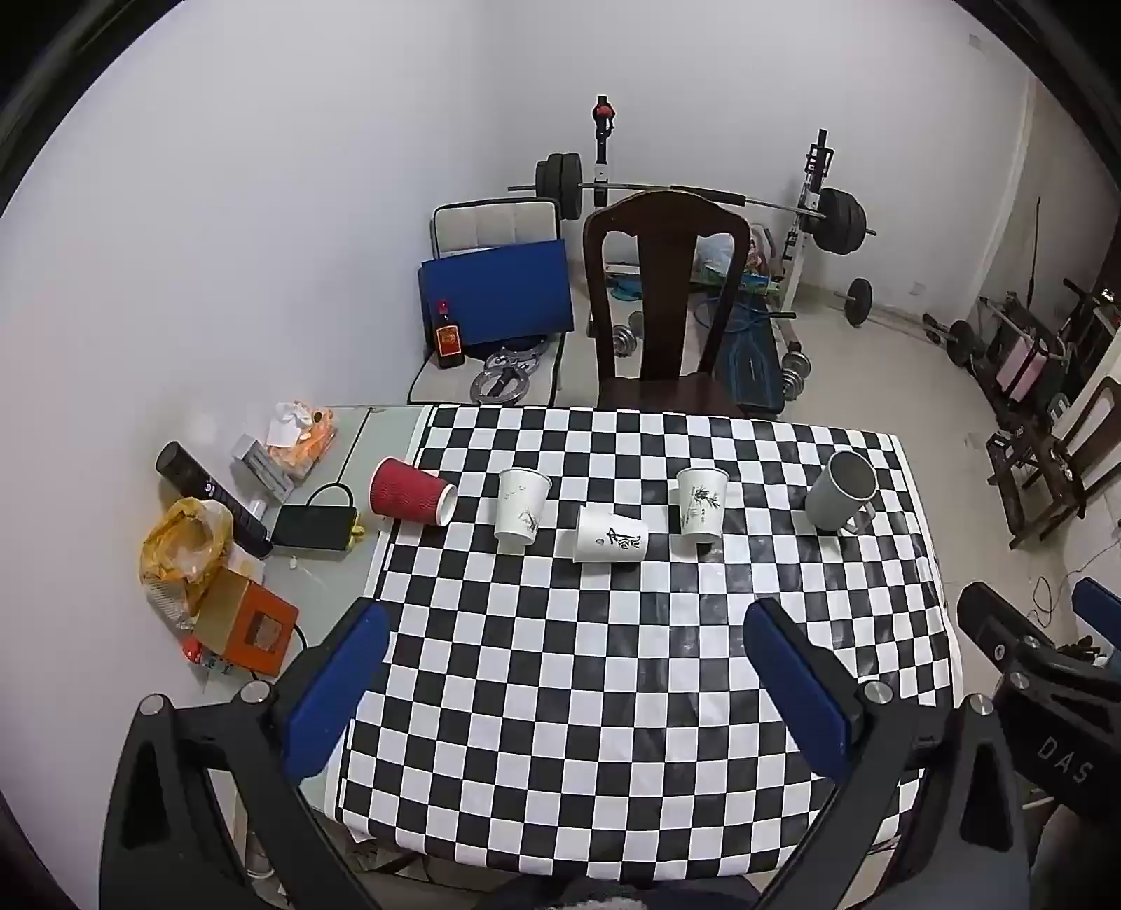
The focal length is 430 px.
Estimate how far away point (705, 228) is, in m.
0.858
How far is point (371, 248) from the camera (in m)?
0.844
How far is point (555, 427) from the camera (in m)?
0.671
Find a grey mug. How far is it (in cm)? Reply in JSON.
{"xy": [842, 472], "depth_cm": 51.7}
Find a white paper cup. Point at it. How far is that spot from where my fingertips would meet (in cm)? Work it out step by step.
Where the fingertips would meet: at (562, 585), depth: about 13.1 cm
White paper cup: at (523, 491), depth: about 53.9 cm
Ahead = object depth - fingertip depth = 53.9 - 13.1 = 40.8 cm
Right of the fingertips: about -5.0 cm
Down from the fingertips: about -1.3 cm
Total distance = sqrt(ahead^2 + right^2 + down^2) = sqrt(40.8^2 + (-5.0)^2 + (-1.3)^2) = 41.1 cm
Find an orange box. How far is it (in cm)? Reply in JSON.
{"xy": [243, 620], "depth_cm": 40.2}
